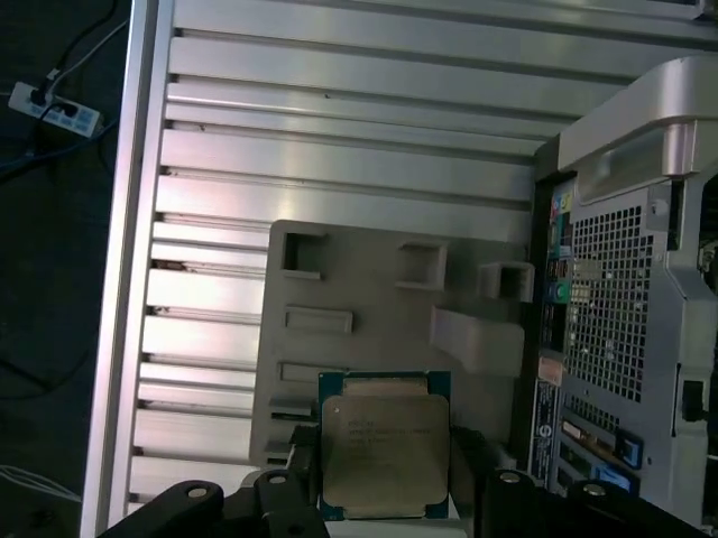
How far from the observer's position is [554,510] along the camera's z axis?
10.3cm

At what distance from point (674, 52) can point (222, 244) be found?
425 mm

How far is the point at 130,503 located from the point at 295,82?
0.379 m

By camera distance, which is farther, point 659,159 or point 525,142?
point 525,142

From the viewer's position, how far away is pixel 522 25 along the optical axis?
1.243ft

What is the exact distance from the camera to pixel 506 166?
1.237ft

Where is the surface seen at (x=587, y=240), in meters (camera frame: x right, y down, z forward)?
(0.157, -0.024, 0.303)

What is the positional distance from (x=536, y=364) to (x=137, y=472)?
0.343m

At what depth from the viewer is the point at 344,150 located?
14.69 inches

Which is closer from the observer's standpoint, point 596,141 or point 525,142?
point 596,141

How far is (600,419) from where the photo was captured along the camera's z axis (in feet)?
0.884

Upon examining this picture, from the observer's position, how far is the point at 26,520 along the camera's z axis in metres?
1.156

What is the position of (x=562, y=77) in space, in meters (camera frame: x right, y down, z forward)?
(0.176, -0.170, 0.379)

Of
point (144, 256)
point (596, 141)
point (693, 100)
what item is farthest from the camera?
point (144, 256)

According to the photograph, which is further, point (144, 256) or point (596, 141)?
point (144, 256)

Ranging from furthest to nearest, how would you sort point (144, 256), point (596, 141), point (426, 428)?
1. point (144, 256)
2. point (596, 141)
3. point (426, 428)

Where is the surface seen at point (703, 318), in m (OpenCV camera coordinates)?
(0.166, 0.021, 0.211)

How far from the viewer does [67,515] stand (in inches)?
45.54

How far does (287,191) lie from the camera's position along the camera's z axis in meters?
0.371

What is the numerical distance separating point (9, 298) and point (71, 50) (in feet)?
2.172

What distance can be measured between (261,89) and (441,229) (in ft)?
0.629

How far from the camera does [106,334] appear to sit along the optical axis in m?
0.364

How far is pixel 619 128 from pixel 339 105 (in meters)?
0.214
